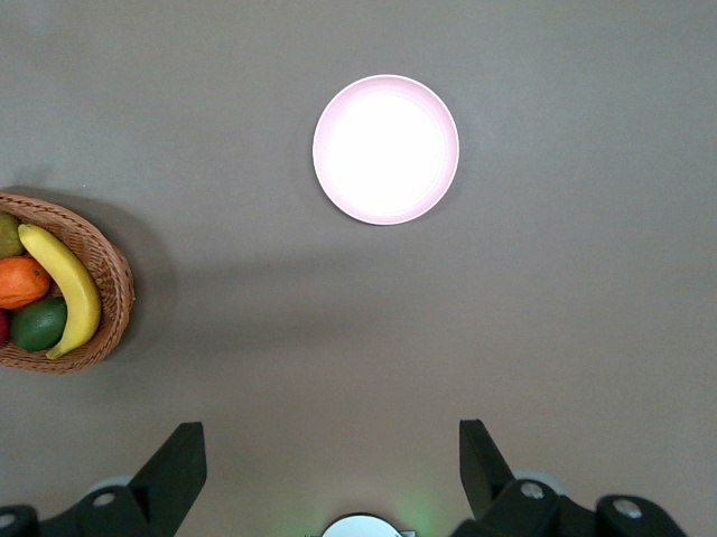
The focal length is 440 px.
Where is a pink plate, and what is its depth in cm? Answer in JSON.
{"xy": [385, 148], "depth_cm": 59.3}
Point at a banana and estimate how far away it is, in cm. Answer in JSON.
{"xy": [63, 286], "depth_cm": 59.9}
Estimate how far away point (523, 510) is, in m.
0.10
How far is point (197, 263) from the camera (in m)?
0.64
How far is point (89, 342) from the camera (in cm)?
62.3
